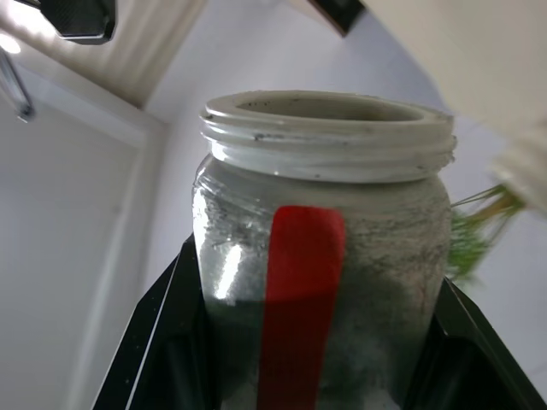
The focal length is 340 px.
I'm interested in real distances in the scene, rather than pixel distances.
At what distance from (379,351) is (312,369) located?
0.012m

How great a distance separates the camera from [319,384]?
0.194 feet

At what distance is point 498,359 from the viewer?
2.27 inches

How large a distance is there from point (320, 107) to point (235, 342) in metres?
0.053

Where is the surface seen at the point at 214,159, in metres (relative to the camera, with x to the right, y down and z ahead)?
(-0.011, -0.009, 0.064)

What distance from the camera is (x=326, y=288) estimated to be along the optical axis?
55 millimetres

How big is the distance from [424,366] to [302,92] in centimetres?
6.1

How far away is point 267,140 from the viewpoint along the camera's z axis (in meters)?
0.055

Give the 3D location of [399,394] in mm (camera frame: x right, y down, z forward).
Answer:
(25, 37, 66)

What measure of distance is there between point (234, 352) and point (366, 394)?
0.026m

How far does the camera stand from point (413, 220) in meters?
0.057

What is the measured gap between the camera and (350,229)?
0.054 meters

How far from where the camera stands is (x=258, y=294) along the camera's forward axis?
0.056 m

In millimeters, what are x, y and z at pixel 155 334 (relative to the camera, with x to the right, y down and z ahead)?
(-20, 22, 57)

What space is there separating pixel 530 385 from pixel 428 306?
0.067 feet

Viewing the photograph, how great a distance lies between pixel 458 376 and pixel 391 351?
0.015 meters

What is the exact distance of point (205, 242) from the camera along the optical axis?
0.200ft

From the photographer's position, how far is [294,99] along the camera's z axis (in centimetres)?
7.4
